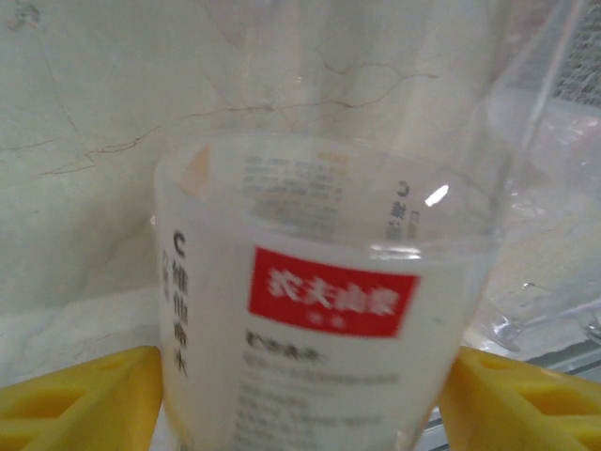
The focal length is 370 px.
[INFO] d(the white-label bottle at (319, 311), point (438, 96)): 0.09 meters
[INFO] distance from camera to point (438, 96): 0.11 meters
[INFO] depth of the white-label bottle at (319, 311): 0.05 meters
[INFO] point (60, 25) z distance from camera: 0.08 meters
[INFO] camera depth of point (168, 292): 0.06 meters
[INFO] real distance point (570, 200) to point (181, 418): 0.16 meters
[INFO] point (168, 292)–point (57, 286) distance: 0.06 meters
